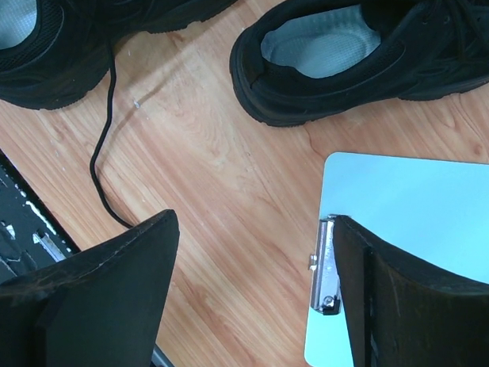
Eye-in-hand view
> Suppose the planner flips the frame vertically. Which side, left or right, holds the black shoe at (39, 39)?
Left
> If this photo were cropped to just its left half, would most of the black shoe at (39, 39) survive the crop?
Yes
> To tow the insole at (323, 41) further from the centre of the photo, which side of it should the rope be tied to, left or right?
Right
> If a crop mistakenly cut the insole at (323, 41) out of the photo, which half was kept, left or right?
Left
